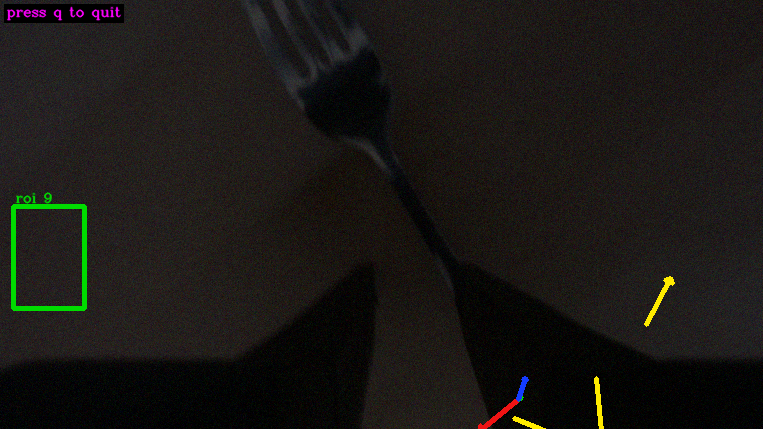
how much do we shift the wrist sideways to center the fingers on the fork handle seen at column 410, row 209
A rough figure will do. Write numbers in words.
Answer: Left by three millimetres.
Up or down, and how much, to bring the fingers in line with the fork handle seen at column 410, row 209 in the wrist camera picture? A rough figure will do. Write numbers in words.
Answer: Up by twenty-three millimetres.
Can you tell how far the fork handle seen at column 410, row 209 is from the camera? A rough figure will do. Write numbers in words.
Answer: One hundred three millimetres.
